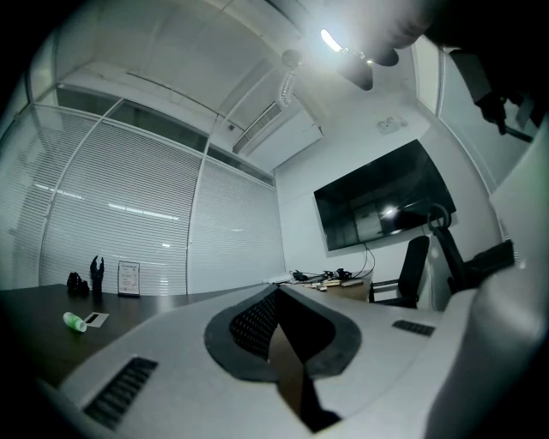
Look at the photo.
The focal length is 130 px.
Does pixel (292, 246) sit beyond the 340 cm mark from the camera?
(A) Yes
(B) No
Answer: B
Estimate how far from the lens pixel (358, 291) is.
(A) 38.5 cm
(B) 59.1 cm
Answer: B
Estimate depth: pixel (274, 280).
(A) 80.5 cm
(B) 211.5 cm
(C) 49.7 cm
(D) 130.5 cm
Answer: D
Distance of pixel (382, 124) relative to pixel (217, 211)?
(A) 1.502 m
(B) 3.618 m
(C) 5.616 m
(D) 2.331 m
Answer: D
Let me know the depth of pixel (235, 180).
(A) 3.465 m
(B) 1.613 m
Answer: B
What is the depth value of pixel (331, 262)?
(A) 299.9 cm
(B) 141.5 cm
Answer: B
